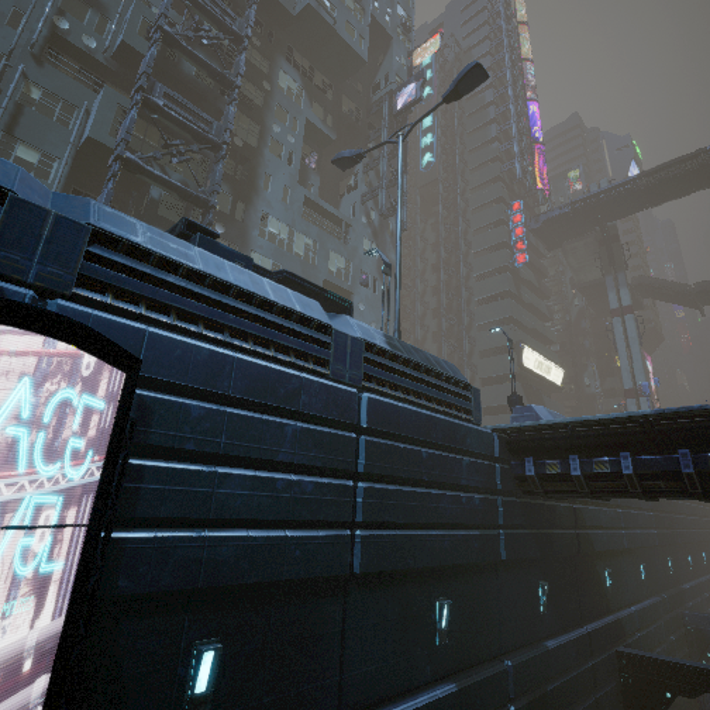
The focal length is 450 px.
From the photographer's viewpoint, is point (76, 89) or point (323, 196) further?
point (323, 196)

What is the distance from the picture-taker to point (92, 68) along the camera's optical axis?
22.4 meters

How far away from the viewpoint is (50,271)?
636 centimetres

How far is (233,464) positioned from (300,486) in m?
1.35

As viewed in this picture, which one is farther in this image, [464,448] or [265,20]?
[265,20]

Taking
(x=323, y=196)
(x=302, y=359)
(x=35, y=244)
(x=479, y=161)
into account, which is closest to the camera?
(x=35, y=244)

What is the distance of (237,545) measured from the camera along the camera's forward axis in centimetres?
726

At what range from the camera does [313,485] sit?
8539 millimetres

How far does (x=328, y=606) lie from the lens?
8.56 meters

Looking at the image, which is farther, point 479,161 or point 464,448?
point 479,161

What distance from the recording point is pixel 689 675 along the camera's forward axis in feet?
51.9

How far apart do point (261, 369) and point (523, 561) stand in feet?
35.9

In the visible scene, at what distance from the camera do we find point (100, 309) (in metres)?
6.83

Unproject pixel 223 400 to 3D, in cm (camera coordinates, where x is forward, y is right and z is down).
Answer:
(768, -219, 75)

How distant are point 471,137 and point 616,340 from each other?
30615 mm

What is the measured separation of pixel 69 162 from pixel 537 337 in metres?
47.1

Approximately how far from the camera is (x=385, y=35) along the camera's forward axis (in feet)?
124

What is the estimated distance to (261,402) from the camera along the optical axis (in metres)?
8.05

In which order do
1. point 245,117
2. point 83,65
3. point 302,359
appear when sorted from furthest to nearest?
point 245,117 → point 83,65 → point 302,359

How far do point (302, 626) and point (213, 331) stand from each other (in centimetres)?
533

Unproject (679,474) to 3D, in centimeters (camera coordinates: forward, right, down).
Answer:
(1126, 823, 299)

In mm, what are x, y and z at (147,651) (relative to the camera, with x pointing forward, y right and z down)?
(6321, -2746, 3924)

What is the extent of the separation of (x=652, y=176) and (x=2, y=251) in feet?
175
